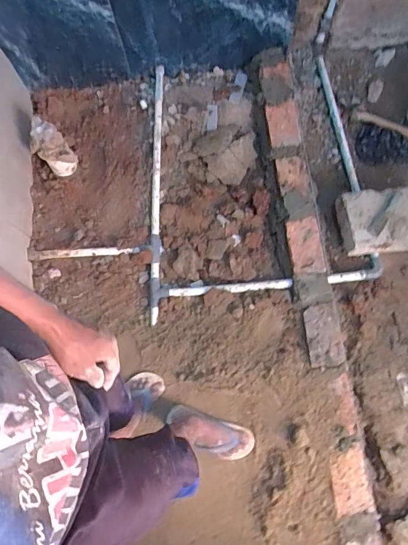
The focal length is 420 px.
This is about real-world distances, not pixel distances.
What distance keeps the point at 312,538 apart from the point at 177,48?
5.423 feet

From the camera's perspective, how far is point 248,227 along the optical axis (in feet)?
4.832

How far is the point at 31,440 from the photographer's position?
26.6cm

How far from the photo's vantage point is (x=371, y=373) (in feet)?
4.355

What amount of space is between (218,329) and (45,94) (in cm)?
112.9

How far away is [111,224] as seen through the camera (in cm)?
150.3

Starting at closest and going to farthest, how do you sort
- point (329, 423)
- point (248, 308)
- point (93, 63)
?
point (329, 423) < point (248, 308) < point (93, 63)

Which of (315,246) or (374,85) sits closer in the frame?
(315,246)

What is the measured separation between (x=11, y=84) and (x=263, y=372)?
49.32 inches

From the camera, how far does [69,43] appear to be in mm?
1437

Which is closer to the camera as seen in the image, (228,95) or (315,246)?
(315,246)

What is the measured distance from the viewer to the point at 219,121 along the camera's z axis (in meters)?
1.594

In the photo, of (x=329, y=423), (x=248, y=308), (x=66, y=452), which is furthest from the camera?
(x=248, y=308)

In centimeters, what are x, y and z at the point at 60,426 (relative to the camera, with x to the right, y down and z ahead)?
(-10.0, 10.8, 29.4)

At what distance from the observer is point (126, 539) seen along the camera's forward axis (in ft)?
1.790

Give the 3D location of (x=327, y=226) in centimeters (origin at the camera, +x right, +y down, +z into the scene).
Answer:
(44.2, -16.3, 150.0)

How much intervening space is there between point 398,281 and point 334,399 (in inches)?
18.74

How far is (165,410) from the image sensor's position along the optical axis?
1.260 meters

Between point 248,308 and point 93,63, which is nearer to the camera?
point 248,308

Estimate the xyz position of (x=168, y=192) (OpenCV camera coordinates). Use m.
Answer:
(-0.128, -0.290, 1.524)

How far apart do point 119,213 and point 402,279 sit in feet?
3.309

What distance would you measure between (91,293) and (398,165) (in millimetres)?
1214

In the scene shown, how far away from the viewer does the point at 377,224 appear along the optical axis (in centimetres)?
135.1
